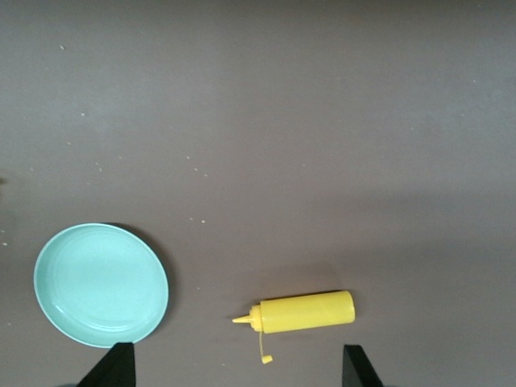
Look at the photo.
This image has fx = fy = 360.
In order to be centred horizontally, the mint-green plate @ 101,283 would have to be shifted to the right.
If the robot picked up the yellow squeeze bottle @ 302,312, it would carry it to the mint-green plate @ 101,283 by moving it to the left in the frame.
